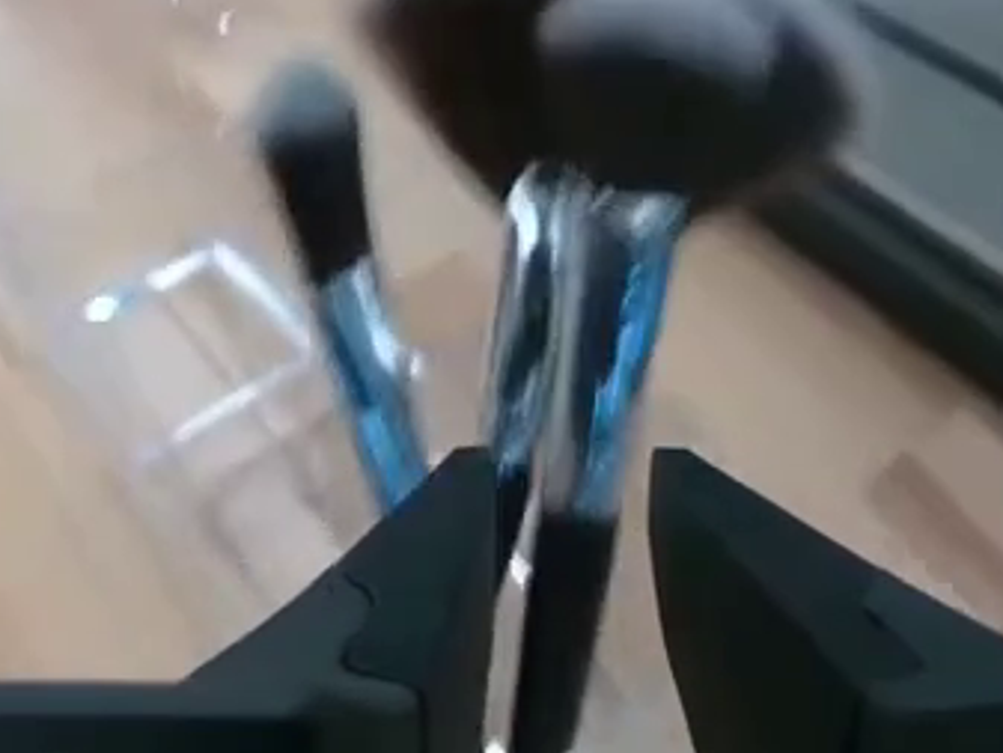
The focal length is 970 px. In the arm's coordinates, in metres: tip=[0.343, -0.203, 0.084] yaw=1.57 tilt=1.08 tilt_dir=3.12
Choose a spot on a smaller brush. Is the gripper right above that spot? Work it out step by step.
Smaller brush: pixel (311, 150)
Where the gripper would land: (568, 498)
Gap right in the picture ≈ -0.031 m
Gap up in the picture ≈ 0.031 m
Picture right, in the arm's axes = (cos(yaw), sin(yaw)) = (cos(1.57), sin(1.57)) = (0.001, 1.000)
Picture up, in the arm's axes = (-sin(yaw), cos(yaw)) = (-1.000, 0.001)
Move = gap right * picture right + gap up * picture up = -0.031 * (0.001, 1.000) + 0.031 * (-1.000, 0.001) = (-0.031, -0.031) m
Target = tip + move = (0.343, -0.203) + (-0.031, -0.031) = (0.312, -0.234) m
Length of the move = sqrt((-0.031)^2 + (-0.031)^2) = 0.044 m
Lined up (within 0.02 m)? 0.044 >= 0.02, so no
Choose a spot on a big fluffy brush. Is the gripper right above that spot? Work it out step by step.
Big fluffy brush: pixel (602, 72)
Where the gripper would land: (568, 498)
Gap right in the picture ≈ 0.003 m
Gap up in the picture ≈ 0.037 m
Picture right, in the arm's axes = (cos(yaw), sin(yaw)) = (cos(1.57), sin(1.57)) = (0.001, 1.000)
Picture up, in the arm's axes = (-sin(yaw), cos(yaw)) = (-1.000, 0.001)
Move = gap right * picture right + gap up * picture up = 0.003 * (0.001, 1.000) + 0.037 * (-1.000, 0.001) = (-0.037, 0.003) m
Target = tip + move = (0.343, -0.203) + (-0.037, 0.003) = (0.306, -0.200) m
Length of the move = sqrt((-0.037)^2 + 0.003^2) = 0.037 m
Lined up (within 0.02 m)? 0.037 >= 0.02, so no
